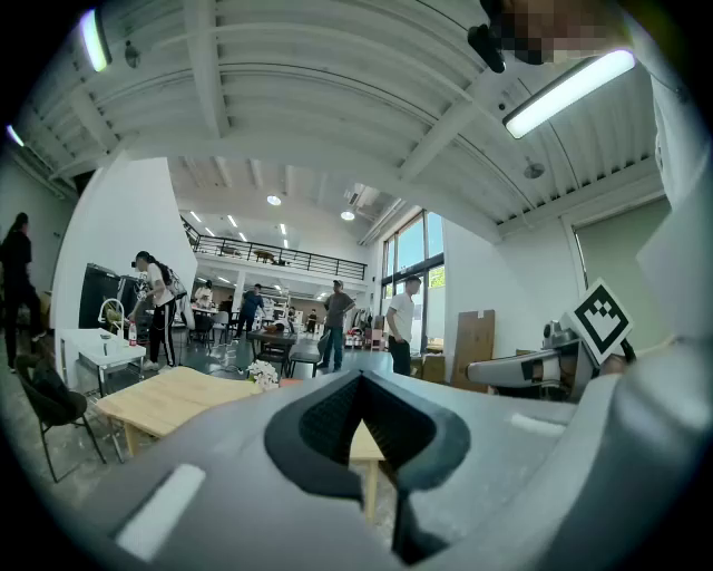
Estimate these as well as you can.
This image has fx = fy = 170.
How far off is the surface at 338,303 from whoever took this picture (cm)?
310 centimetres

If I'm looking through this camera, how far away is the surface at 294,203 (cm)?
669 centimetres

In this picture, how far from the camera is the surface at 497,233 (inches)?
82 inches

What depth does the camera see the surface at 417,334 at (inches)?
168 inches

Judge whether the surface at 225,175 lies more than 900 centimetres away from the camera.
no

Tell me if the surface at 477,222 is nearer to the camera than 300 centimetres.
yes

